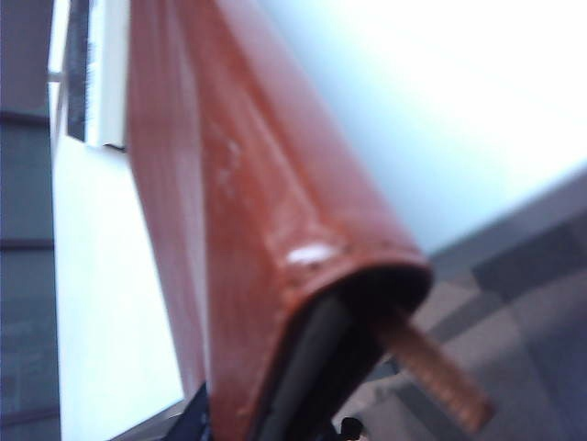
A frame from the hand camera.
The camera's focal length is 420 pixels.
Q1. What's the depth to the spot at (8,65)? [cm]
A1. 79.8cm

Q2. What is the distance between the camera and the spot at (7,88)? [cm]
A2. 84.5cm

Q3. What's the depth of the spot at (466,178) in this frame? [cm]
A3. 8.5cm

Q4. The spot at (466,178) is how far from the spot at (7,88)? [cm]
A4. 101.6cm

Q5. Which one's nearer, the spot at (75,151) or the spot at (41,287)?
A5. The spot at (75,151)

Q6. the camera and the spot at (368,59) less than 20cm apart? (Y/N)
A6. Y

Q7. I want to know how far the spot at (387,18) is from the spot at (8,65). [cm]
A7. 93.6cm

Q8. What depth does the camera see the spot at (387,18) at? [cm]
A8. 10.3cm

